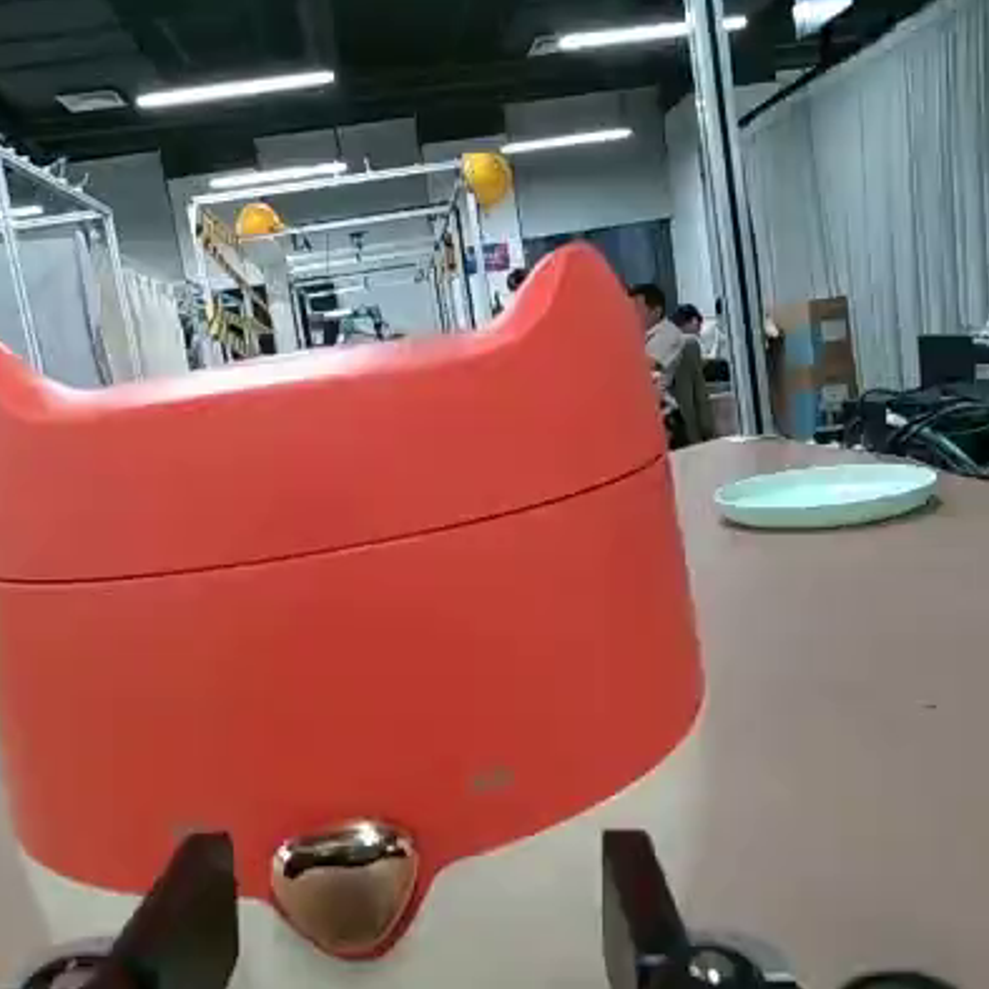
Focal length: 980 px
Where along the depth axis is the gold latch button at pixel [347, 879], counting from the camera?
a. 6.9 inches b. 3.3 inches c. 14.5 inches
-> a
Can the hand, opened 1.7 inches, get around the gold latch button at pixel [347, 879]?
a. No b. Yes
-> b
